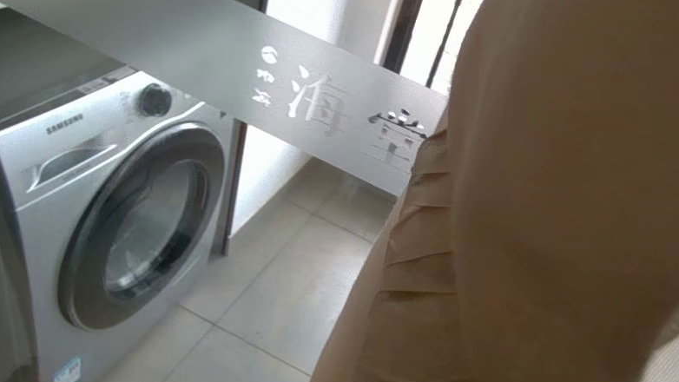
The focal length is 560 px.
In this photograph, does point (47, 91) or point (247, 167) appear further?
point (247, 167)

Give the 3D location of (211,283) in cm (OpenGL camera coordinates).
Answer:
(-36.8, -27.3, -174.1)

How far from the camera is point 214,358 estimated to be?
1569 mm

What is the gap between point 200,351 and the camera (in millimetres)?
1579

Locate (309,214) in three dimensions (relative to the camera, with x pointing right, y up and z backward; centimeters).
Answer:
(-9.5, -8.0, -202.5)

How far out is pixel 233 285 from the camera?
1749mm

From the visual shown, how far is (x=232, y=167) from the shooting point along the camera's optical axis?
5.154 feet

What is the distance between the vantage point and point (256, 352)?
1601 mm

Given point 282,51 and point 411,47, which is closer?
point 282,51

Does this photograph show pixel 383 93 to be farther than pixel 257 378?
No

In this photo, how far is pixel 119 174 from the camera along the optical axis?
42.35 inches

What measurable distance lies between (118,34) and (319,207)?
1.745 meters

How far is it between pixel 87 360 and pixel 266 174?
72.0 centimetres

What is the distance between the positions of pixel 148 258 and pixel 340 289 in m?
0.659

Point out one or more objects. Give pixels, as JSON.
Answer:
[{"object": "fabric", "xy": [641, 115]}]

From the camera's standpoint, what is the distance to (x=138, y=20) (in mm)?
318

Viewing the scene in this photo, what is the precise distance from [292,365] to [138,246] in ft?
1.863

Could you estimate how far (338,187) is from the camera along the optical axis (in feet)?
7.051
